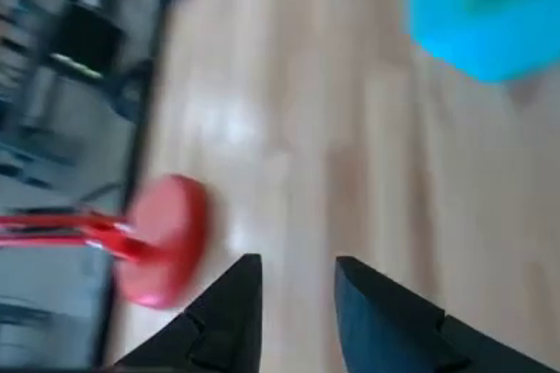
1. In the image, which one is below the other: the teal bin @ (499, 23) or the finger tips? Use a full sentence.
The finger tips appear below the teal bin @ (499, 23) in the image.
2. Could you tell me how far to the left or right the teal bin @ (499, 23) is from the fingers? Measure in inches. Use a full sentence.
Lining my fingers up with the teal bin @ (499, 23) takes a sideways move of 4.9 inches to the right.
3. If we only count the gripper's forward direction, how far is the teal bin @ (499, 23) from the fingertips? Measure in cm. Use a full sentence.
Moving straight along its axis, the tool tip reaches the level of the teal bin @ (499, 23) after 17.5 centimeters.
